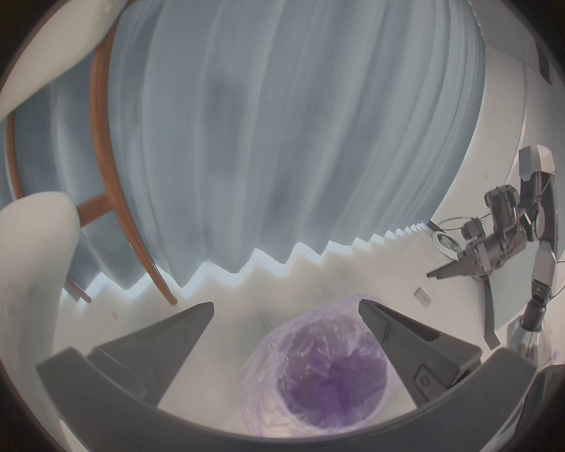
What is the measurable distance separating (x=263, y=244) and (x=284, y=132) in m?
0.40

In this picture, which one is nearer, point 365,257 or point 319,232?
point 319,232

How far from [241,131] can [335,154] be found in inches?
13.24

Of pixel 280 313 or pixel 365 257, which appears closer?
pixel 280 313

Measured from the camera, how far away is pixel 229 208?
0.38 meters

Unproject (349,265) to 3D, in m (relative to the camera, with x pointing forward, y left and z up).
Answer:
(0.766, -0.350, -0.205)

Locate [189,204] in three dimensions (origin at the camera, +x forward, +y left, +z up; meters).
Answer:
(0.351, 0.230, 0.054)

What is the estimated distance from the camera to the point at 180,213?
0.34 metres

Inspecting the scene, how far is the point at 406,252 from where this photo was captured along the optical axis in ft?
3.09

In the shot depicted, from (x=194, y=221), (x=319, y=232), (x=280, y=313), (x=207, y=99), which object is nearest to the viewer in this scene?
(x=207, y=99)

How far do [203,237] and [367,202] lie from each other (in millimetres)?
689

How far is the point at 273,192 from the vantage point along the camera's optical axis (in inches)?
19.18

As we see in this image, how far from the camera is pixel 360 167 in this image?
49.7 cm

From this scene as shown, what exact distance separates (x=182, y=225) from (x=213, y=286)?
0.26 metres

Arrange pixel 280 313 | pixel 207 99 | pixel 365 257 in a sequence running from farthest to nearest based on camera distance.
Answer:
pixel 365 257 > pixel 280 313 > pixel 207 99

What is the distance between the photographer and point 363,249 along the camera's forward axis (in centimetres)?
88.5

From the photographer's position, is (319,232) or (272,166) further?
(319,232)

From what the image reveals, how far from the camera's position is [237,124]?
27.5cm

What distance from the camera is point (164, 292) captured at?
0.35 m

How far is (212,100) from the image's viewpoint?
251mm

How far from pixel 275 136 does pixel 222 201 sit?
20.6 centimetres

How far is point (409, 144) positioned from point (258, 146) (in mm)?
668

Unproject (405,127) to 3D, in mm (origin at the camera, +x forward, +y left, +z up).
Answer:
(447, -478, 385)
